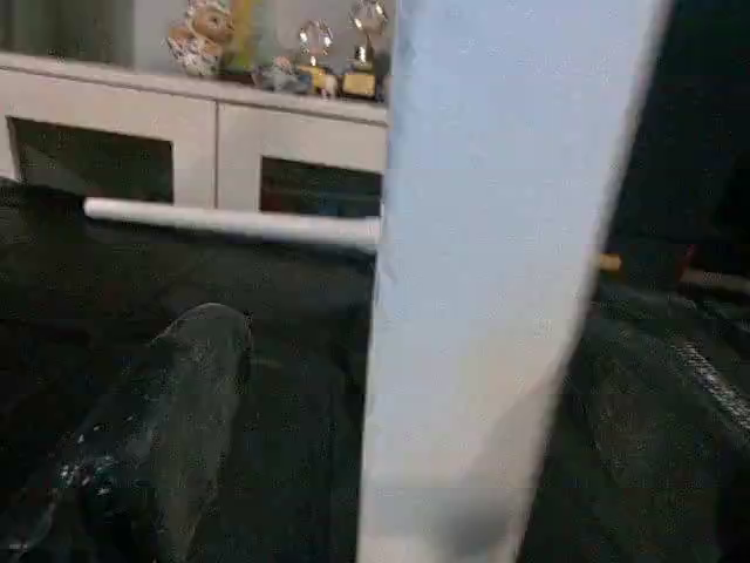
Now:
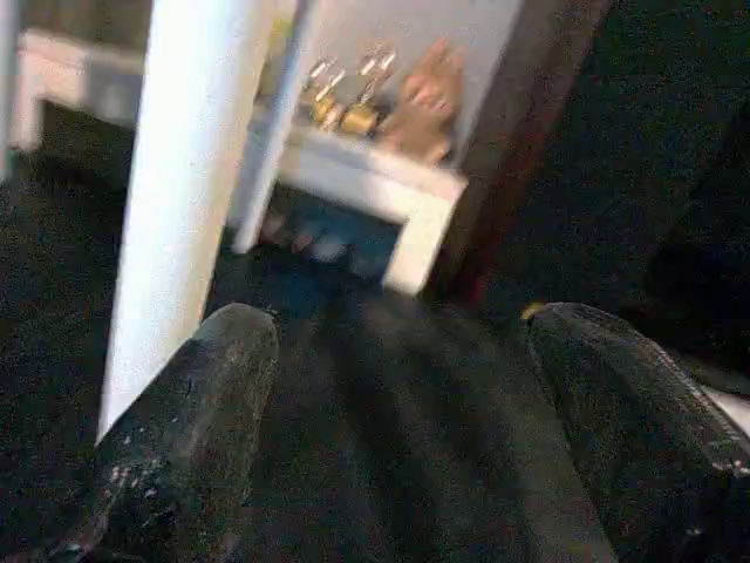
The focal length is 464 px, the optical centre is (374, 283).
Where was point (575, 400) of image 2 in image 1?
on the gripper
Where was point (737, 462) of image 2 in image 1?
on the gripper
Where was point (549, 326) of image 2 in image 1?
on the gripper
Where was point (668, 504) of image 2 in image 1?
on the gripper
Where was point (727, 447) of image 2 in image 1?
on the gripper
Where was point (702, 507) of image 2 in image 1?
on the gripper
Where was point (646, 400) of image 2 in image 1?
on the gripper
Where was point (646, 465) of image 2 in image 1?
on the gripper
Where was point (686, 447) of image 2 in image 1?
on the gripper
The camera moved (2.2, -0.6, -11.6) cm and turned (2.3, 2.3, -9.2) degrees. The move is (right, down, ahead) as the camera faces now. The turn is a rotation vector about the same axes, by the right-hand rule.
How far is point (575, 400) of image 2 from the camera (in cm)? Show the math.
Match in image 1: it moves with the camera, so can't triangulate
Depth ≈ 8.2 cm
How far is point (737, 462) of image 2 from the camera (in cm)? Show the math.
Match in image 1: it moves with the camera, so can't triangulate
Depth ≈ 5.5 cm
